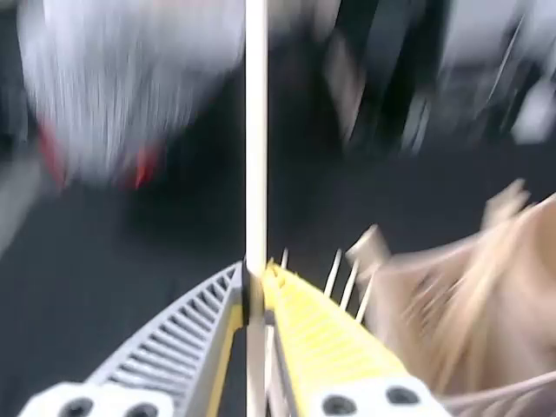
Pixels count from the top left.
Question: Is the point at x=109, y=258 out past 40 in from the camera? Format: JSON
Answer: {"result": false}

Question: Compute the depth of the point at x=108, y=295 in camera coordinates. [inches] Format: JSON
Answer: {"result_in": 18.1}

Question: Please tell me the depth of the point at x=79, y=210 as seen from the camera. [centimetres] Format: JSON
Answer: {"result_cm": 57.1}

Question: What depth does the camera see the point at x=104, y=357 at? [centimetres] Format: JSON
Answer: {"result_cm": 40.8}

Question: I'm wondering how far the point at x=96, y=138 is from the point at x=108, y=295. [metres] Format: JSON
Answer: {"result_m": 0.180}

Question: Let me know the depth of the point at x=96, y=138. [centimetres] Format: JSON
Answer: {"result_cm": 42.2}

